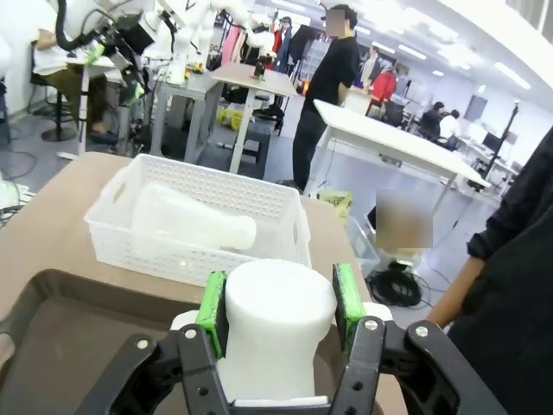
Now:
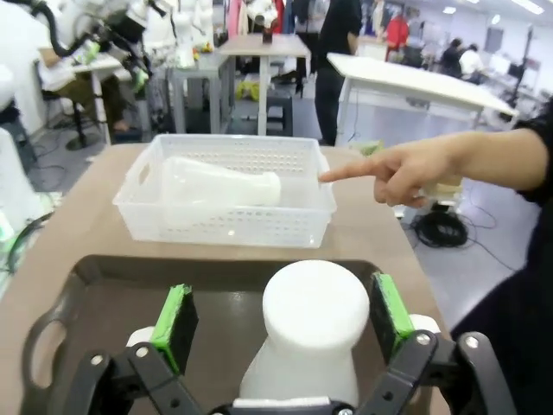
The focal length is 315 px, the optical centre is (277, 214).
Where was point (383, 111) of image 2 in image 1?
[355, 162]
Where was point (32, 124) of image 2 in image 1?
[14, 104]
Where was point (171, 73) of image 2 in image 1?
[159, 86]
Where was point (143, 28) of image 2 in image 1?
[152, 41]
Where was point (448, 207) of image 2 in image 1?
[405, 267]
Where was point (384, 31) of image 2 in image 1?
[372, 84]
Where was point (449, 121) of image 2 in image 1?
[418, 181]
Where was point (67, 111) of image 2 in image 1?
[50, 100]
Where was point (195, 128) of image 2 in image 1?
[171, 146]
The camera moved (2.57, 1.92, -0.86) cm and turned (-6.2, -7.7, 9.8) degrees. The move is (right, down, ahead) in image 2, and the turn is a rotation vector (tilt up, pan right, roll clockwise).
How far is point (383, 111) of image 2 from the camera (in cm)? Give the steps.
Match in image 1: (355, 162)
Lens distortion: too large to triangulate
Estimated depth ≈ 380.1 cm
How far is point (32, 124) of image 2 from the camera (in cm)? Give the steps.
Match in image 1: (14, 104)
Lens distortion: too large to triangulate
Estimated depth ≈ 266.4 cm
